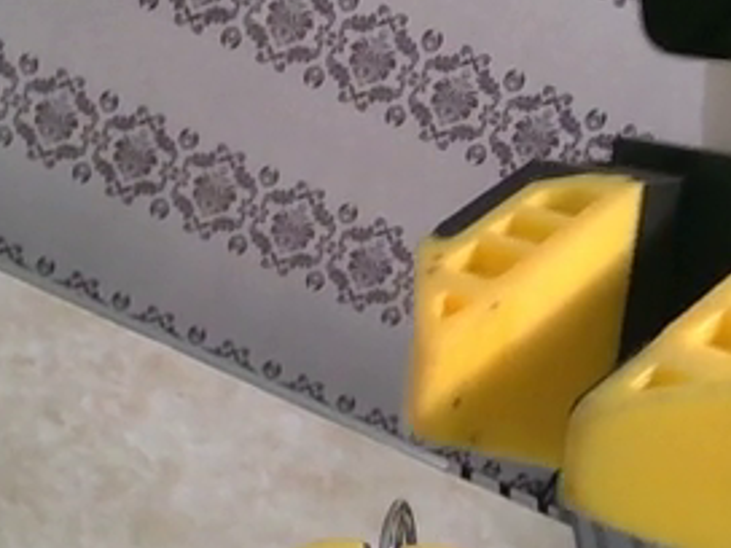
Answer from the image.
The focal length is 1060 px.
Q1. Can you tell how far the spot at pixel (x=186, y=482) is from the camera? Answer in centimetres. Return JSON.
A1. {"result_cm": 56.8}

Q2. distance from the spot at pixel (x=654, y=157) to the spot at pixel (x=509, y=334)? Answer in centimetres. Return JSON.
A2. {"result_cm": 6.2}

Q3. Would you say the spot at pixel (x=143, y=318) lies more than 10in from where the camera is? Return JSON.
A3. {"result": true}

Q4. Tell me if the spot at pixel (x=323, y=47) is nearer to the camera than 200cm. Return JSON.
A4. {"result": true}

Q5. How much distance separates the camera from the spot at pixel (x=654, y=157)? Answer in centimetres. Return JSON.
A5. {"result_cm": 21.0}

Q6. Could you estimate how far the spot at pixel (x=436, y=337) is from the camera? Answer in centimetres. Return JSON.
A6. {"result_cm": 16.3}

